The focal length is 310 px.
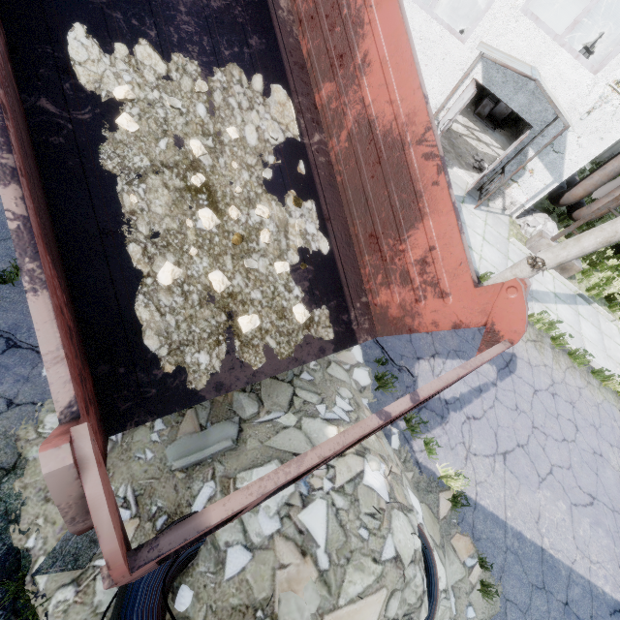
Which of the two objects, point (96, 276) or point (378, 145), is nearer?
point (96, 276)

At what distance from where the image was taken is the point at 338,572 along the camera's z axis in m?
2.91

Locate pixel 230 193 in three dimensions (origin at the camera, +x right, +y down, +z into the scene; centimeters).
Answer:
(-81, -118, 313)

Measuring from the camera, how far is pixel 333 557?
2947 mm

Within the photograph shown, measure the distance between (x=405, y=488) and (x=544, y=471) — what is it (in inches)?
155

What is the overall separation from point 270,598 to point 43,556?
2115 millimetres

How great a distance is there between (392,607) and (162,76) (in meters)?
5.52

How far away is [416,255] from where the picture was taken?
326 centimetres

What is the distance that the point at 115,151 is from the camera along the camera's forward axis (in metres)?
2.62

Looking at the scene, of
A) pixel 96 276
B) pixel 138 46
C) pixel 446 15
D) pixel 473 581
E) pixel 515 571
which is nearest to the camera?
pixel 96 276

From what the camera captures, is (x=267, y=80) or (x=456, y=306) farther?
(x=267, y=80)

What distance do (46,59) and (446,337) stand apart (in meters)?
7.09

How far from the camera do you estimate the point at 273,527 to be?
3012 mm

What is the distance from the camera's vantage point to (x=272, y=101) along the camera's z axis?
3.58 meters

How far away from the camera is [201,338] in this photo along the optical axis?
278 centimetres

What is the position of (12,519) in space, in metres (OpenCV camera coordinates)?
(-2.77, 1.95, 2.88)

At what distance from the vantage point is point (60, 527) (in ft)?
9.73

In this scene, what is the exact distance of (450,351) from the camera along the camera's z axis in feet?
21.6

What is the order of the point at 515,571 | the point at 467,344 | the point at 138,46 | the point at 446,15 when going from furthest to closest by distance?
the point at 446,15
the point at 467,344
the point at 515,571
the point at 138,46

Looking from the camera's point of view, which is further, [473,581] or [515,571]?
[515,571]

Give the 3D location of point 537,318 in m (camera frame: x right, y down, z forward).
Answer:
(6.17, 0.22, 8.42)

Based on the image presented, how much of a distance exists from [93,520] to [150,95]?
334 centimetres

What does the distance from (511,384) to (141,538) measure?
7.28 metres
